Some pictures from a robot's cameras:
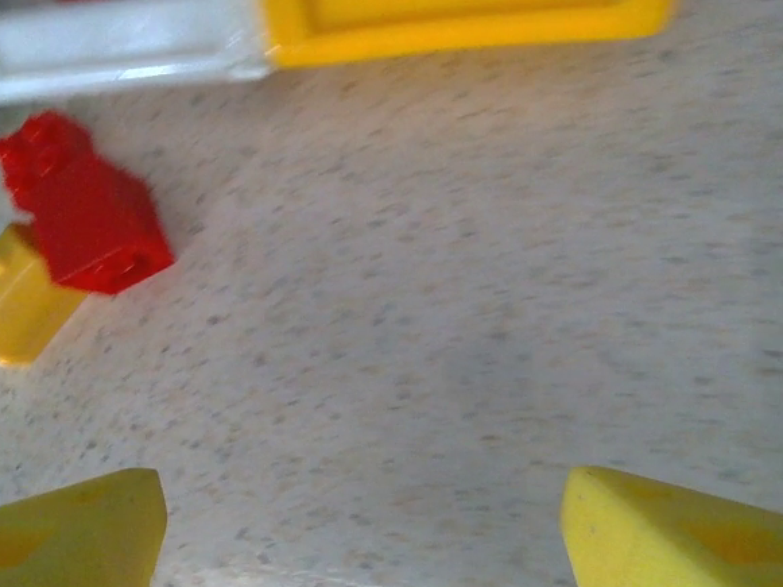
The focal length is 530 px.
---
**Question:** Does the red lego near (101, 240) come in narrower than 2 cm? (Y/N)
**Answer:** N

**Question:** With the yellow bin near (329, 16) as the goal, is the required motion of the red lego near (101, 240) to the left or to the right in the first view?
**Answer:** right

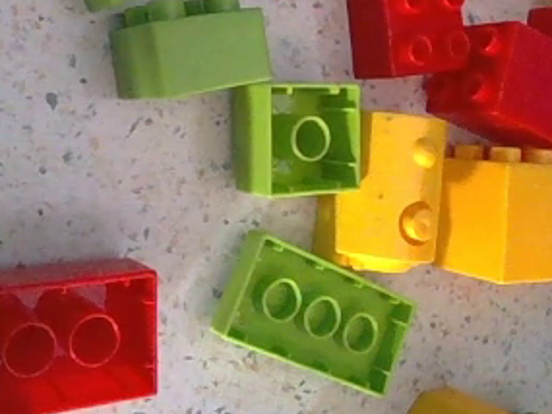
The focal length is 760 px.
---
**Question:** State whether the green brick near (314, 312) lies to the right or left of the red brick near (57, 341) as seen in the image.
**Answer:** right

